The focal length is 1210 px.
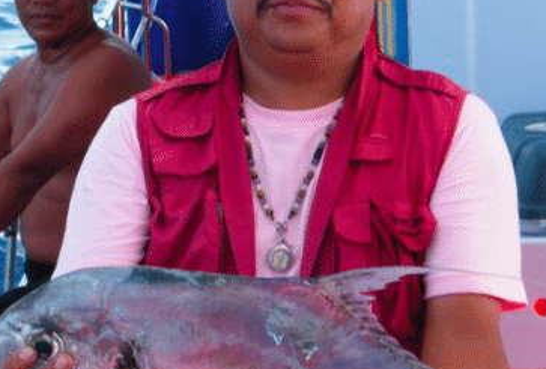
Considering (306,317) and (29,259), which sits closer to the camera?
(306,317)

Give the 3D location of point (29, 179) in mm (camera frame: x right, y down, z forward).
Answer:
(-672, -14, 3385)

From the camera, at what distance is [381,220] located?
186 centimetres

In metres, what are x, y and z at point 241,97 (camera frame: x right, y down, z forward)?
(-0.05, -0.15, 2.01)

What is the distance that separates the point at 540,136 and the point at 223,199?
106 centimetres

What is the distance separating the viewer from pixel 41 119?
11.3ft

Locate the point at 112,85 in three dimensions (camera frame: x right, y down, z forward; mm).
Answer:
(-466, -289, 3530)

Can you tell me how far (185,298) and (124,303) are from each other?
0.08 metres

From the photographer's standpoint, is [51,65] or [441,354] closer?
[441,354]

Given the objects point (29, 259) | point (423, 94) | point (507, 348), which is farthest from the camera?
point (29, 259)

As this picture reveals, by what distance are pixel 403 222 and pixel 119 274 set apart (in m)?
0.46

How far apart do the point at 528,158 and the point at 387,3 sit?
3.38 ft

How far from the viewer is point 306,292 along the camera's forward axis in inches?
64.5

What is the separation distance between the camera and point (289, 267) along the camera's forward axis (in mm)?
1889

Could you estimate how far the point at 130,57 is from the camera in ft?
12.0

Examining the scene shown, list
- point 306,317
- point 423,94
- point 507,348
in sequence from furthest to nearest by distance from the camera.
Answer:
point 507,348 > point 423,94 > point 306,317

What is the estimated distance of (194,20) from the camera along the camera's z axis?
19.9 ft

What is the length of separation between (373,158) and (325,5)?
252mm

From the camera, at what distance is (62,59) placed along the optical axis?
3718 millimetres

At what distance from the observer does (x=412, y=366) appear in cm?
167

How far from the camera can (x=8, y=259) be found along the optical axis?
13.9 feet

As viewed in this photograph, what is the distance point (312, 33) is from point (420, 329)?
49 cm
